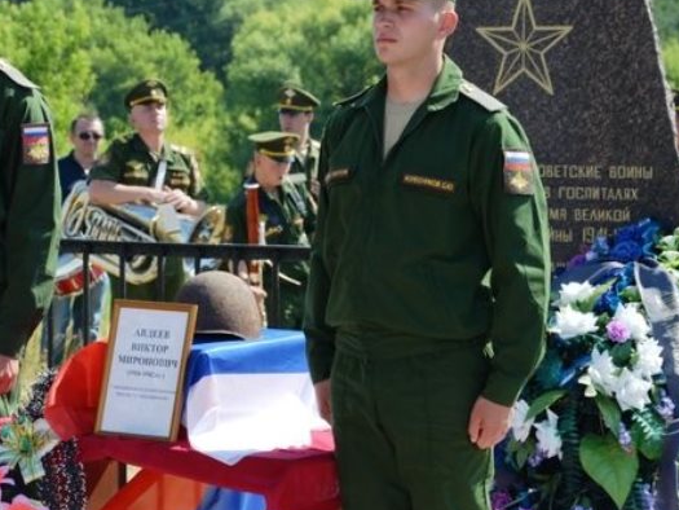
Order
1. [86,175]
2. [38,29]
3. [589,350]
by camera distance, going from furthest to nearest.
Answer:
[38,29] → [86,175] → [589,350]

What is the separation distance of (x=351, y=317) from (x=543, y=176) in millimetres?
1720

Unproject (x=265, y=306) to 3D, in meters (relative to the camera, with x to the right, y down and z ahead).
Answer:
(-0.38, 0.26, 9.76)

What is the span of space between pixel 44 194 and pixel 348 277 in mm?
1346

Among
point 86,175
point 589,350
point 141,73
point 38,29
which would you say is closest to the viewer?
point 589,350

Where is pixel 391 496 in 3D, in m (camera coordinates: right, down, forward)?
(0.13, 0.61, 4.85)

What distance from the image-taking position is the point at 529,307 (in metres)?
4.65

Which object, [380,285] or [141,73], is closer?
[380,285]

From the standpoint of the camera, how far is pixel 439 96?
484 cm

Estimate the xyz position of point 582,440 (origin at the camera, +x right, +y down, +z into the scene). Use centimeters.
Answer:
(70, 53, 551)

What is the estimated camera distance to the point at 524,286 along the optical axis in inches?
183

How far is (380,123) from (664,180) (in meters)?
1.51

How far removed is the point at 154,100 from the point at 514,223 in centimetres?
820

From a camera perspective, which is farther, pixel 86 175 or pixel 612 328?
pixel 86 175

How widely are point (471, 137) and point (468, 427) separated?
72 centimetres

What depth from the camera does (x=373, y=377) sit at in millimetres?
4781

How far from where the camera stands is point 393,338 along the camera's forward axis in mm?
4760

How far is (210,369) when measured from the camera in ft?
16.6

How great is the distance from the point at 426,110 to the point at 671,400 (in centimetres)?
128

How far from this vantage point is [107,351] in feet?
17.0

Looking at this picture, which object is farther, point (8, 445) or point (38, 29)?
point (38, 29)

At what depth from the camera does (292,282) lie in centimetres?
1052

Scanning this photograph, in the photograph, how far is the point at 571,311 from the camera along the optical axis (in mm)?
5618
